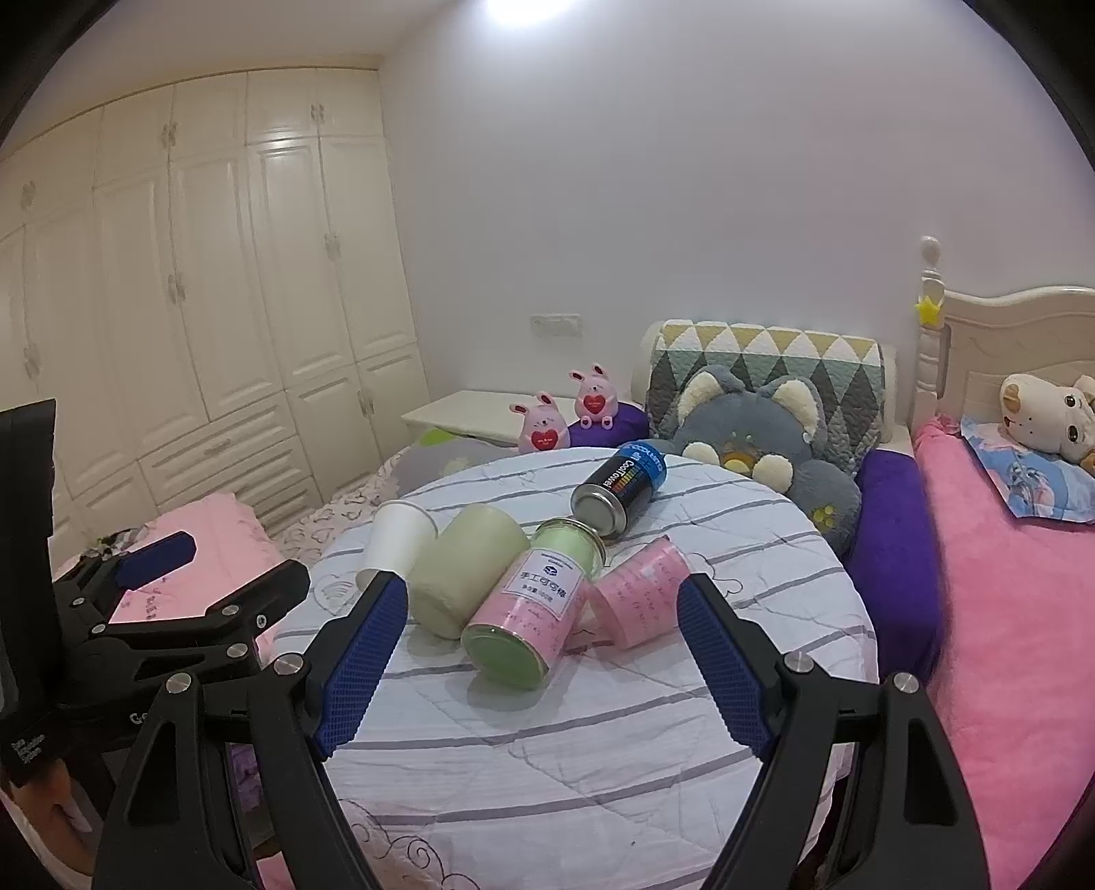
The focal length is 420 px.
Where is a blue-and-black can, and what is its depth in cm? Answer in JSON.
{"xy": [617, 492], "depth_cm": 40.6}
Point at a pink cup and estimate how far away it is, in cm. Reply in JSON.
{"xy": [633, 600], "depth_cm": 27.6}
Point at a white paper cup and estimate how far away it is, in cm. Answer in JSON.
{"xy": [404, 526], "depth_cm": 39.0}
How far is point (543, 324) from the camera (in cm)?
161.8
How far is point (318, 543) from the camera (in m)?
1.308
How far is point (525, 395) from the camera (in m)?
1.821
